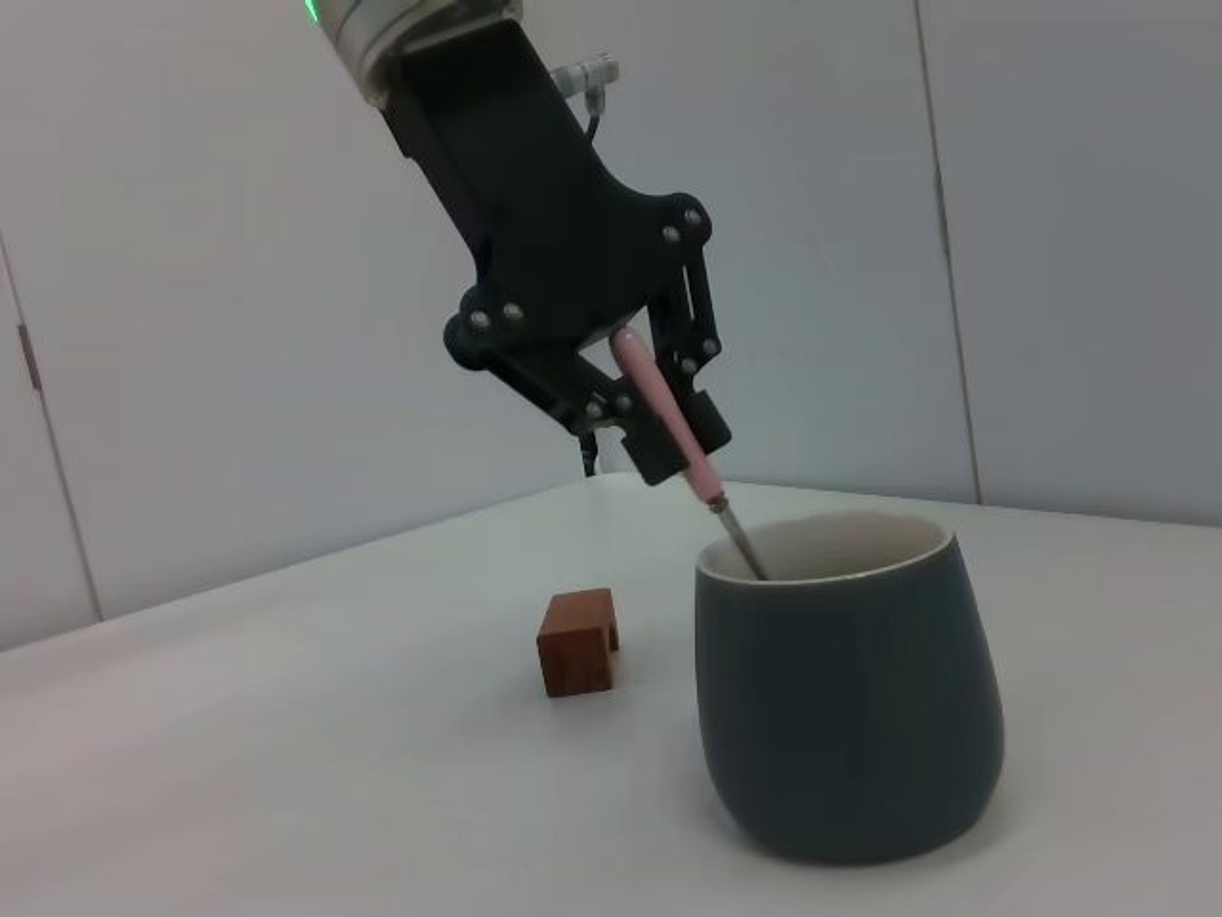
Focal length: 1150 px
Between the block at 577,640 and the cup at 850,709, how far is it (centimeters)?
Approximately 21.7 centimeters
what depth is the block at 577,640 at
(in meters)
Approximately 0.542 meters
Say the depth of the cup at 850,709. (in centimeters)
Approximately 34.4 centimeters
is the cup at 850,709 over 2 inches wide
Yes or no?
Yes
